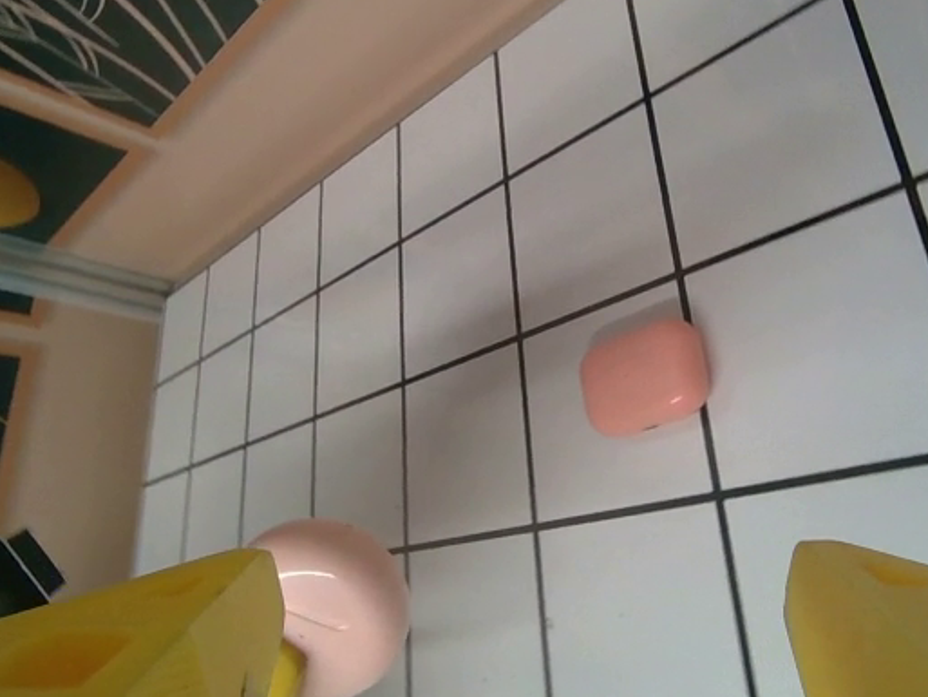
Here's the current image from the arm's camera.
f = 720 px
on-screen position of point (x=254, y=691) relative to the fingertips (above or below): Below
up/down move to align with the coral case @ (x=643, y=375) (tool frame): Down by 8.4 cm
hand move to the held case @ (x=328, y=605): Left by 4.8 cm / down by 6.7 cm / forward by 5.6 cm
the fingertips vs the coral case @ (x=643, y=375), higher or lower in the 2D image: Lower
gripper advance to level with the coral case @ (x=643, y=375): 19.4 cm
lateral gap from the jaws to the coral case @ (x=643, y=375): Right by 5.1 cm
